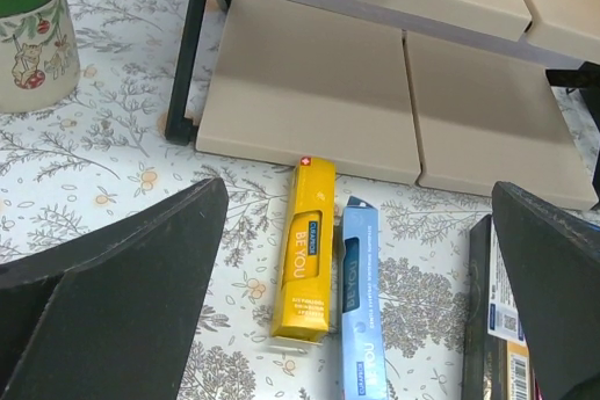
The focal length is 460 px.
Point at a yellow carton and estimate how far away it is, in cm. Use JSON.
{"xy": [303, 297], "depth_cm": 35.5}
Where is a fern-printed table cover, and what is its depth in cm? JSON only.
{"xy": [99, 155], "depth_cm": 40.9}
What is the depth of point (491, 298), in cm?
40.2
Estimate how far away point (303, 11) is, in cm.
58.9
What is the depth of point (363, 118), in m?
0.506
